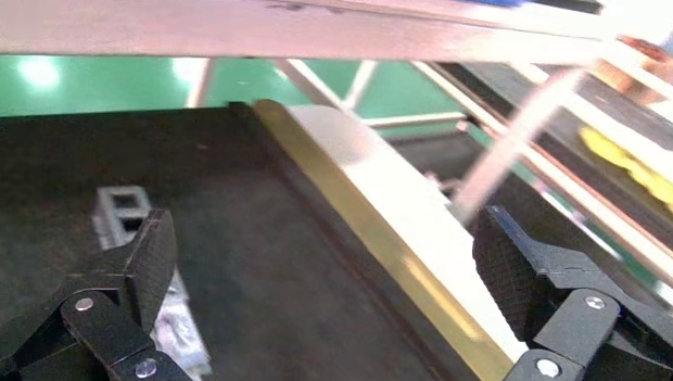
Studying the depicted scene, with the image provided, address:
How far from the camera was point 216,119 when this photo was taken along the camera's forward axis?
0.395 metres

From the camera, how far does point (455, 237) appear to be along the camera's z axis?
483 mm

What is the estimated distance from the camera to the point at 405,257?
0.378 metres

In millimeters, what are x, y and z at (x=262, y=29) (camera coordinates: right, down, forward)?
(-34, -72, 212)

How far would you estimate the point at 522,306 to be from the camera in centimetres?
12.8

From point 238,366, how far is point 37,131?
207 millimetres

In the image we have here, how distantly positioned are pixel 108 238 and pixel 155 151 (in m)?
0.088

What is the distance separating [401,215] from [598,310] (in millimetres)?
360

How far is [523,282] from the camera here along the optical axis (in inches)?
5.06

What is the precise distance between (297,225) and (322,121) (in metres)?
0.195

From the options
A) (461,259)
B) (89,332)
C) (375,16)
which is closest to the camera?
(89,332)

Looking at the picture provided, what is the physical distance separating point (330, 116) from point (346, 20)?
29.7cm

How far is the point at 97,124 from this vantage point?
1.089 ft

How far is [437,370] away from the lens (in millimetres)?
315

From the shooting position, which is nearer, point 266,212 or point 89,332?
point 89,332

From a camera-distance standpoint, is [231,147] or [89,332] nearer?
[89,332]

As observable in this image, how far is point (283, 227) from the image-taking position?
34.3 centimetres

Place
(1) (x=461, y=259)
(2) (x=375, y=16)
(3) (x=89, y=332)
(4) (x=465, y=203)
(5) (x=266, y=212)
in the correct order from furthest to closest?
(4) (x=465, y=203), (1) (x=461, y=259), (5) (x=266, y=212), (2) (x=375, y=16), (3) (x=89, y=332)

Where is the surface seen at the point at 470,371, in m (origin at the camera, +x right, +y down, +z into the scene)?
(0.090, 0.122, 0.324)

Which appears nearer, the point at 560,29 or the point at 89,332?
the point at 89,332

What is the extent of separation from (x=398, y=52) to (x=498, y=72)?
0.665m

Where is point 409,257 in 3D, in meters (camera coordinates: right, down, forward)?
(0.057, 0.054, 0.380)

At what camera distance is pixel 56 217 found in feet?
0.875
